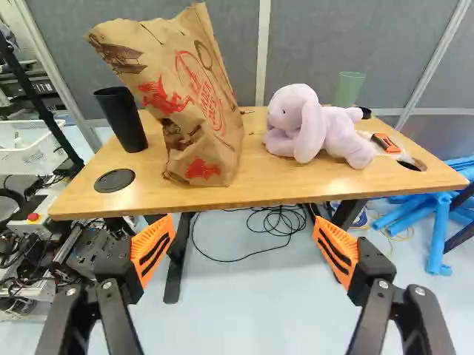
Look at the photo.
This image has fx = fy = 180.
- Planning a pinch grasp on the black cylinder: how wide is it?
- I'd estimate 3.2 in.
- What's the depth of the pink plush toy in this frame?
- About 16.3 in from the camera.
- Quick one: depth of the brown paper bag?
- Approximately 10.6 in.
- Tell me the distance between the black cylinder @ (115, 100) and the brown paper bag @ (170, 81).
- Looks like 10.9 in.
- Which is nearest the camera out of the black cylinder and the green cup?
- The closer one is the black cylinder.
